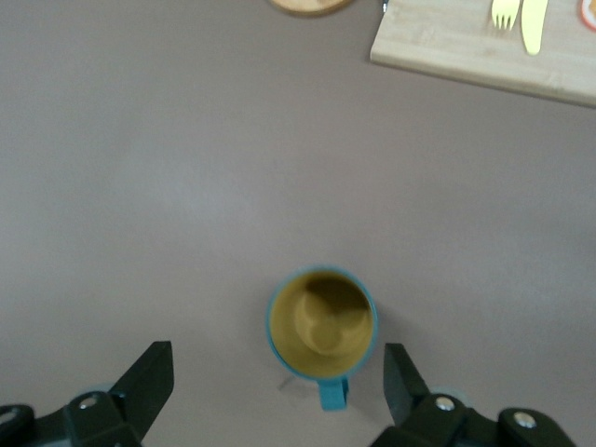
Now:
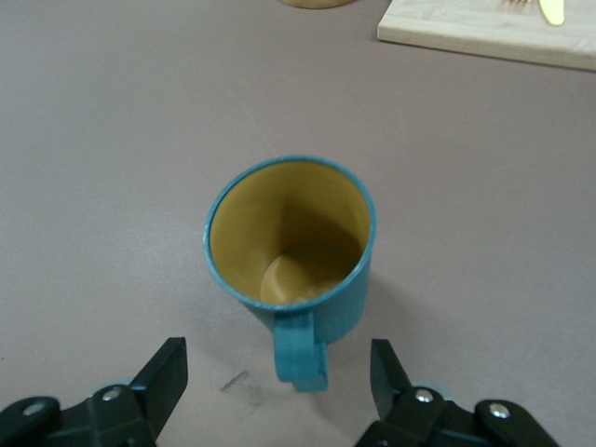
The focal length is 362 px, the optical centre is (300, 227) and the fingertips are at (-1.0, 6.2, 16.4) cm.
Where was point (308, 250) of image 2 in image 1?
[326, 287]
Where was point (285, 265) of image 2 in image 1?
[310, 300]
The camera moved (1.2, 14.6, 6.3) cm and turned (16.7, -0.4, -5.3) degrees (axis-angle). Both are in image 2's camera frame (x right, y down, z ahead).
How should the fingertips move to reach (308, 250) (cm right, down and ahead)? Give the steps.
Same point in image 1: (326, 287)
Lens distortion: small
With the camera's turn undone = (326, 287) rotated by (-16.7, 0.4, 5.3) degrees = (320, 407)
Parallax in y = 407 - 250 = 157 px
Pixels from centre = 407 - 227 = 180 px
Depth = (focal length · move down - pixels from centre · move ahead) / parallax = (362 · 14.6 - 180 · 6.3) / 157 = (5285.2 - 1134) / 157 = 4151.2 / 157 = 26.4 cm
Right of the camera = (x - centre x) · depth / focal length = (308 - 300) · 26.4 / 362 = 0.6 cm
Down from the camera = (y - centre y) · depth / focal length = (250 - 227) · 26.4 / 362 = 1.7 cm
From the fingertips = (right, down, depth) - fingertips = (0.6, 1.7, 26.4) - (-1.0, 6.2, 16.4) = (1.6, -4.5, 10.0) cm
If I closed now, would that point be between the fingertips? no
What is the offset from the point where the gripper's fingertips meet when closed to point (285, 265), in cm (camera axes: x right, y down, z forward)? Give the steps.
Same point in image 1: (310, 300)
Lens distortion: small
With the camera's turn undone = (310, 300) rotated by (-16.7, 0.4, 5.3) degrees = (301, 421)
Parallax in y = 421 - 265 = 156 px
Pixels from centre = 421 - 227 = 194 px
Depth = (focal length · move down - pixels from centre · move ahead) / parallax = (362 · 14.6 - 194 · 6.3) / 156 = (5285.2 - 1222.2) / 156 = 4063 / 156 = 26.0 cm
Right of the camera = (x - centre x) · depth / focal length = (285 - 300) · 26.0 / 362 = -1.1 cm
Down from the camera = (y - centre y) · depth / focal length = (265 - 227) · 26.0 / 362 = 2.7 cm
From the fingertips = (right, down, depth) - fingertips = (-1.1, 2.7, 26.0) - (-1.0, 6.2, 16.4) = (-0.1, -3.5, 9.6) cm
If I closed now, would that point be between the fingertips? no
